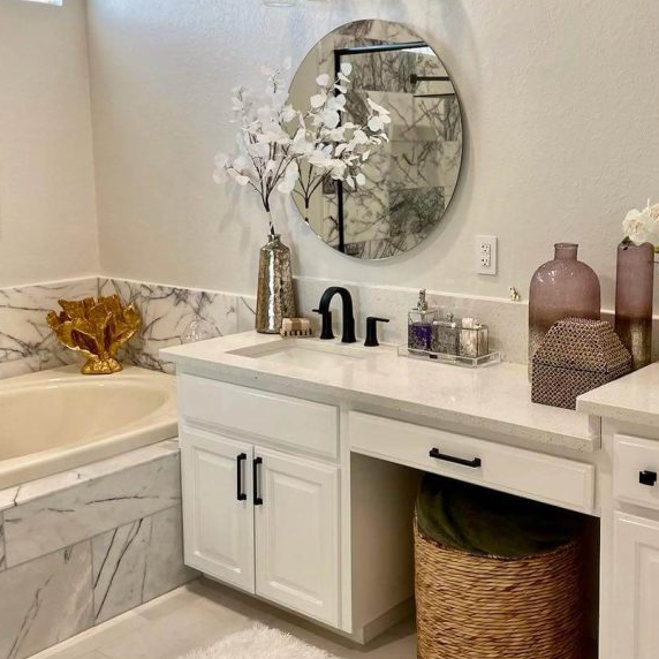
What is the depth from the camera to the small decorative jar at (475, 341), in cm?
274.0
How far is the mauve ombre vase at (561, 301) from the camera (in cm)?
244.9
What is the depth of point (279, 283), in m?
3.26
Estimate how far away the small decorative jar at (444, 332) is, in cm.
277.9
